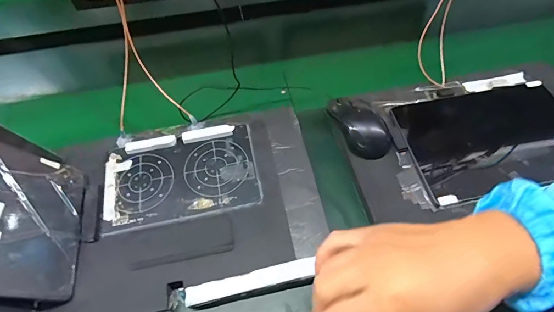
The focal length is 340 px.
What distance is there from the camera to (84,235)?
0.432 m

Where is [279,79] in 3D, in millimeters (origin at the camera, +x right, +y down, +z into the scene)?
(4, -139, 625)

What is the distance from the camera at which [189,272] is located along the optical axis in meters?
0.414

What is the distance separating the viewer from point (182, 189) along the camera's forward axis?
46.8 cm

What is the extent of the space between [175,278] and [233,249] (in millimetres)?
75

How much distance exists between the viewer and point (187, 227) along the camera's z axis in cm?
43.9

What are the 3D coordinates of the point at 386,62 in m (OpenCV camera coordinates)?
(0.204, -0.173, 0.636)

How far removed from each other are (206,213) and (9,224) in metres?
0.210

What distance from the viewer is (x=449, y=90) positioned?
53.9 centimetres

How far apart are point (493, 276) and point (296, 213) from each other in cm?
24.3

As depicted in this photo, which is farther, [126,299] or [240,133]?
[240,133]

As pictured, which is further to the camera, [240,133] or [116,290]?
[240,133]

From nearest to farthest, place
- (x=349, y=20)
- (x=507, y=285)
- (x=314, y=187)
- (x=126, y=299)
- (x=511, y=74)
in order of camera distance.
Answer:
(x=507, y=285) < (x=126, y=299) < (x=314, y=187) < (x=511, y=74) < (x=349, y=20)

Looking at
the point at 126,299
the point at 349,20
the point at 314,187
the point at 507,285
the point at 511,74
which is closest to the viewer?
the point at 507,285

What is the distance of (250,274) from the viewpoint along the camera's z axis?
0.411m

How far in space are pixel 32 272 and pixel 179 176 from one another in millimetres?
192

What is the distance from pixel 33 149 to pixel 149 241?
0.621 feet

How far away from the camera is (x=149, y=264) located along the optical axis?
418 millimetres

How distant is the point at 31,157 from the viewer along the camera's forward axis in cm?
42.4

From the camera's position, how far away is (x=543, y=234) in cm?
24.0

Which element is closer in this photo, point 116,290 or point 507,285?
point 507,285

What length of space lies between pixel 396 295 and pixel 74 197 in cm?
41.0

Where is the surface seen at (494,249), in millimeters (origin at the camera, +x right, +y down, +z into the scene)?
(157, 67, 247)
